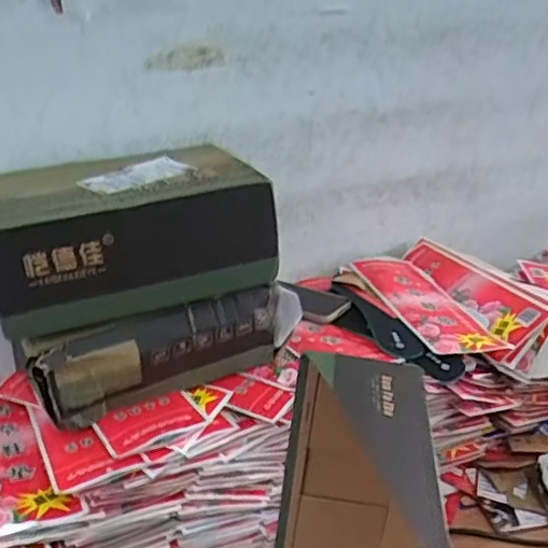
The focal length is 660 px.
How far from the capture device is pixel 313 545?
0.792 metres

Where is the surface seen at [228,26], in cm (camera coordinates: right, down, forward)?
(-6.3, -34.6, 92.3)

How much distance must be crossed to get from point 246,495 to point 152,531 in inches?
4.85

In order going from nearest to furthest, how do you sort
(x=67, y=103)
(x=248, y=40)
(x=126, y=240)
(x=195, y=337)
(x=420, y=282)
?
1. (x=126, y=240)
2. (x=195, y=337)
3. (x=67, y=103)
4. (x=248, y=40)
5. (x=420, y=282)

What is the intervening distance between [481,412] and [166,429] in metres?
0.461

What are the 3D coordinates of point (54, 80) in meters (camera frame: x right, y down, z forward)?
(-0.278, -0.245, 0.832)

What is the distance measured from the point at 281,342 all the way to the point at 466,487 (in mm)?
376

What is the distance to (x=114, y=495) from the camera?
727 mm

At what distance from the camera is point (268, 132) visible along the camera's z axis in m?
1.006

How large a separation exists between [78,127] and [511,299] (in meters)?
0.683

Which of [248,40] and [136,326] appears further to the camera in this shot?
[248,40]

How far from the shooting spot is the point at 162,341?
2.476ft

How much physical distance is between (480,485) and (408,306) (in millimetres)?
285

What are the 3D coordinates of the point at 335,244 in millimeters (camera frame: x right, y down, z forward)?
(107, -50, 1147)

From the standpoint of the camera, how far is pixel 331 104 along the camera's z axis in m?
1.015

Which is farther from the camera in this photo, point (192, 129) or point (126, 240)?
point (192, 129)

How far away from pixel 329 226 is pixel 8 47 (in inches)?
22.02

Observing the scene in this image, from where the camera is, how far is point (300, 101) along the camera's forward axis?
99.8 cm

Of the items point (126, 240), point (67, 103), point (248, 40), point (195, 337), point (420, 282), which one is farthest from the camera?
point (420, 282)

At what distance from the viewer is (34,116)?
32.75 inches

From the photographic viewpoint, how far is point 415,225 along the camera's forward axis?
46.90 inches

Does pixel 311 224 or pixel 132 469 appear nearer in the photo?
pixel 132 469

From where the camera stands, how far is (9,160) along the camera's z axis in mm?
828
